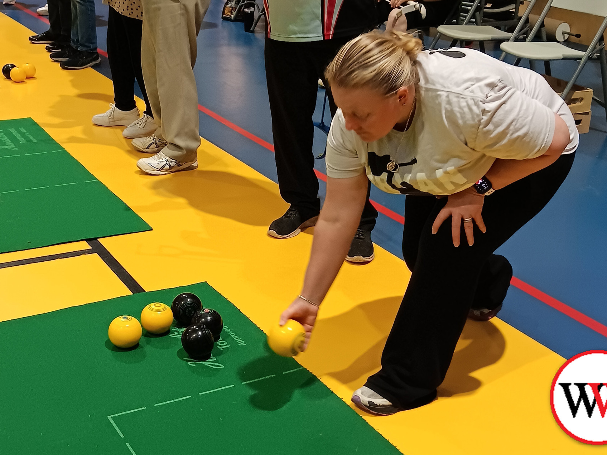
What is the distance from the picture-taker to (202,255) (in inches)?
126

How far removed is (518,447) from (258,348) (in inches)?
35.4

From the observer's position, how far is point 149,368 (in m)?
2.38

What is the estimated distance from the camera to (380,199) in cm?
398

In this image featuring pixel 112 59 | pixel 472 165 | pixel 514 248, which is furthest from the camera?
pixel 112 59

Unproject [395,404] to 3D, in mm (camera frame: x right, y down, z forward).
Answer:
(285, 551, 2271)

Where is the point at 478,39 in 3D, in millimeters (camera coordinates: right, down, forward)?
(1328, -1426, 5528)

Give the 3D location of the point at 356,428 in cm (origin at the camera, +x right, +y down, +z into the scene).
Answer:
(16, 60, 219)

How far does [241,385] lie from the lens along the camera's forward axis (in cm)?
233

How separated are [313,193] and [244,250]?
18.7 inches

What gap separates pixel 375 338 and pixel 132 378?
891mm

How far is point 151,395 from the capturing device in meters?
2.24

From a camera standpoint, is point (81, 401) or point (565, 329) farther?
point (565, 329)

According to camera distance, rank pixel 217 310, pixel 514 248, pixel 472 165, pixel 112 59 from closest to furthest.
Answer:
pixel 472 165 < pixel 217 310 < pixel 514 248 < pixel 112 59

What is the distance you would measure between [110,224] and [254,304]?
3.11 ft

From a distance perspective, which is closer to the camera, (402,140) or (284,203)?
(402,140)

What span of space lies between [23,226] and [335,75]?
6.49ft

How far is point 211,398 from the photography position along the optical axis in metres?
2.25

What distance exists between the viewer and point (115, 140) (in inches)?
178

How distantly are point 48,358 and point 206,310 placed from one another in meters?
0.54

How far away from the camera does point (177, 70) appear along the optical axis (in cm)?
386

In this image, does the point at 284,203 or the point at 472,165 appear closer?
the point at 472,165

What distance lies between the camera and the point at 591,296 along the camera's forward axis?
302 centimetres
